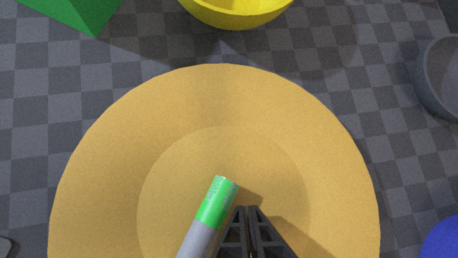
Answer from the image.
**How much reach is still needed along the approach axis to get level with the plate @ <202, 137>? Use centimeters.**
Around 3.6 centimeters forward.

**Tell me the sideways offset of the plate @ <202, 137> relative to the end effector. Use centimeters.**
Looks like 3.2 centimeters to the left.

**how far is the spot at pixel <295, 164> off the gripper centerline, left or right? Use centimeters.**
4.1 centimeters to the right, roughly.

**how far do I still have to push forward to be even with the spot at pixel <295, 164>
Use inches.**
Something like 1.3 inches.

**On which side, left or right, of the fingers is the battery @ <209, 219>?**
left

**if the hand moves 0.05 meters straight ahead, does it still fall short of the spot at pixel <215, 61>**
Yep.

